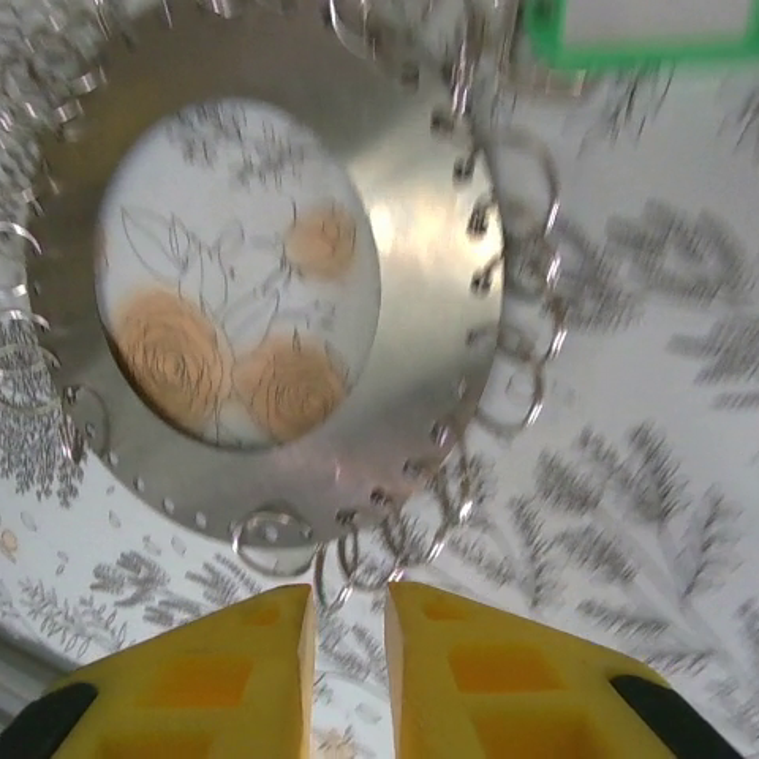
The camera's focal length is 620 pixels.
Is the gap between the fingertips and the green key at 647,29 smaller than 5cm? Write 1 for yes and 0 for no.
0
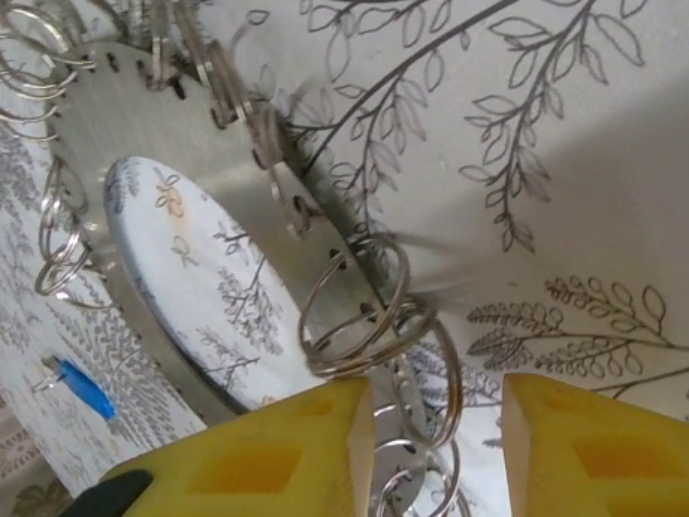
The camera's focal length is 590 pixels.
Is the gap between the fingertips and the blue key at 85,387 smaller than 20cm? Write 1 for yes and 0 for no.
0
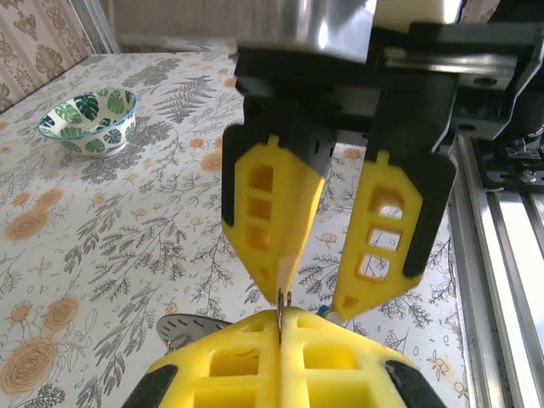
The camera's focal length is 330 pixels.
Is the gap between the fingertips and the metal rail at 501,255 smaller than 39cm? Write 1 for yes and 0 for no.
1
